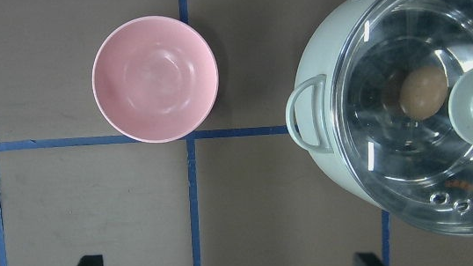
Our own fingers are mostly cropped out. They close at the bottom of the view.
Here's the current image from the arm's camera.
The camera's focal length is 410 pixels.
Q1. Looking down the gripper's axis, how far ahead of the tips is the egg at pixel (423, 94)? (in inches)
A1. Around 10.6 in forward.

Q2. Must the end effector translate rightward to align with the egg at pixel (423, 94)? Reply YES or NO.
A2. YES

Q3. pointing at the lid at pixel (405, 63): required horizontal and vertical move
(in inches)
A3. That's 8.6 in to the right and 3.4 in up.

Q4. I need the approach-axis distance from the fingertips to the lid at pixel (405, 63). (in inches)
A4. 11.5 in or so.

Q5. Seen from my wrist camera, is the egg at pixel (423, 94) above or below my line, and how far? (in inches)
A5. I'd say 2.1 in up.

